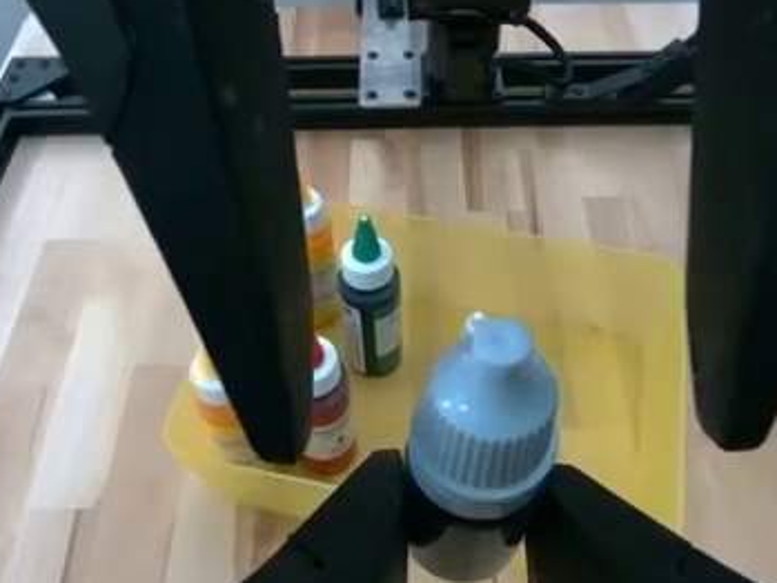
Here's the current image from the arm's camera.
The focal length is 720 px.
If an editor dragged the two together until they overlapped, respecting occlusion by depth, which of the cap at 484,441 or the small bottle at 370,283 would get covered?
A: the small bottle
B: the cap
A: the small bottle
Suppose the image is mirrored top-to-bottom; is the cap at 484,441 then positioned lower in it than the small bottle at 370,283?
A: no
B: yes
A: no
